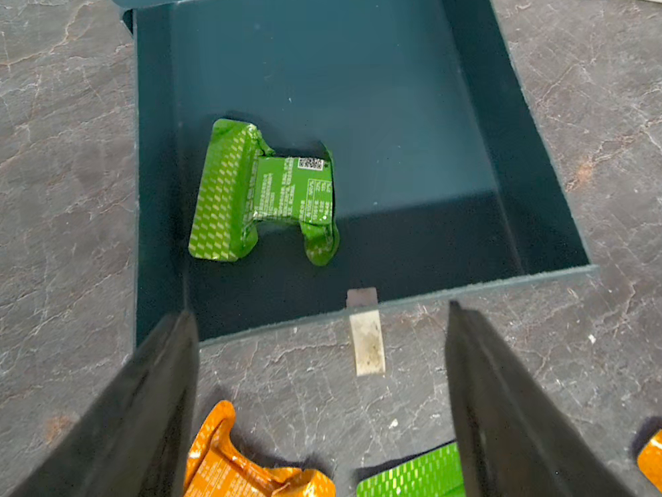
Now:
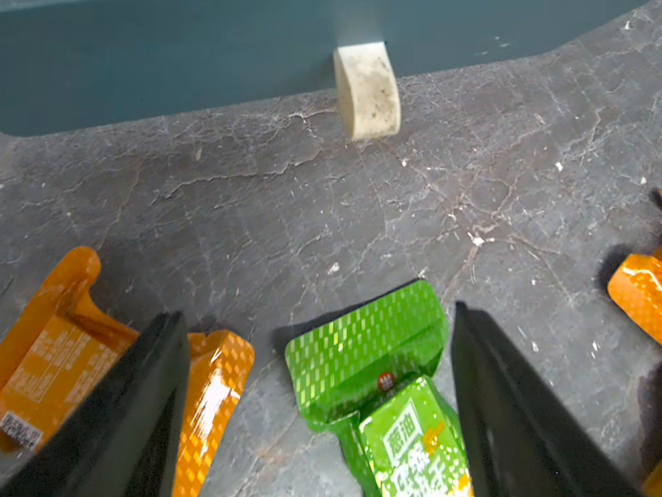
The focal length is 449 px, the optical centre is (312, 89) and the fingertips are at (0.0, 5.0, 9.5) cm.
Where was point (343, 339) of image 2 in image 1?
[400, 484]
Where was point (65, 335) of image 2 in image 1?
[216, 464]
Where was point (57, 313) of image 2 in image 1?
[211, 448]
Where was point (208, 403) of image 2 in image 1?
out of view
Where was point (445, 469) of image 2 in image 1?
out of view
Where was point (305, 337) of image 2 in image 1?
[371, 480]
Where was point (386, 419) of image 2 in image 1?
out of view
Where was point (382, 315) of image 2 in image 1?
[431, 467]
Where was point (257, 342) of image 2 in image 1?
[338, 479]
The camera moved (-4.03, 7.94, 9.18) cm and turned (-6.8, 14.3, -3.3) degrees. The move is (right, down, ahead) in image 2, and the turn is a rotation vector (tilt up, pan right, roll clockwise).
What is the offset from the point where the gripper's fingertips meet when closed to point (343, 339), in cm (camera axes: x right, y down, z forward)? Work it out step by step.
Match in image 1: (400, 484)
Lens distortion: small
Corrected for the turn = (400, 484) rotated by (6.8, -14.3, 3.3) degrees = (265, 395)
Shift in x = 265 - 343 = -78 px
Pixels from centre = 265 - 312 = -47 px
Depth = (focal length * move right - pixels from centre * move ahead) / shift = (449 * (-4.03) - (-47) * 9.18) / (-78) = (-1809.47 - (-431.46)) / (-78) = -1378.01 / (-78) = 17.7 cm
Right of the camera ~ 1.2 cm
Down from the camera ~ 9.2 cm
From the fingertips = (right, down, depth) - fingertips = (1.2, 9.2, 17.7) - (0.0, 5.0, 9.5) = (1.2, 4.2, 8.2) cm
Would the fingertips close on that exact spot? no
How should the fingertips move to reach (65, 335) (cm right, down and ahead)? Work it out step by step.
Match in image 1: (216, 464)
Lens distortion: small, but non-square pixels can throw off triangulation
Depth ~ 15.2 cm
Right of the camera ~ -8.4 cm
Down from the camera ~ 7.8 cm
From the fingertips = (right, down, depth) - fingertips = (-8.4, 7.8, 15.2) - (0.0, 5.0, 9.5) = (-8.4, 2.8, 5.7) cm
Would the fingertips close on that exact spot? no
